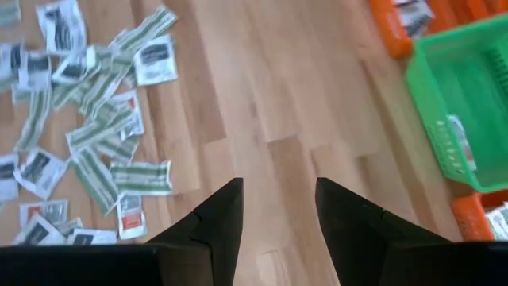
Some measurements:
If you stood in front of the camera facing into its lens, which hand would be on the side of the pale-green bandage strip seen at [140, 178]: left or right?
Right.
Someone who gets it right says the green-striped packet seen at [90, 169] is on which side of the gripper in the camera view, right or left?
Left.
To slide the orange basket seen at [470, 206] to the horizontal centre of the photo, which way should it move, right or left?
Left.
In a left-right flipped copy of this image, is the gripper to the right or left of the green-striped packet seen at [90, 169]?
Left.
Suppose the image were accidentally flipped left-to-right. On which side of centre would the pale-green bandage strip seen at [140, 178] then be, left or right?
Right.
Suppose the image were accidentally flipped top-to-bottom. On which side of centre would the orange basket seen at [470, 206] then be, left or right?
Right.
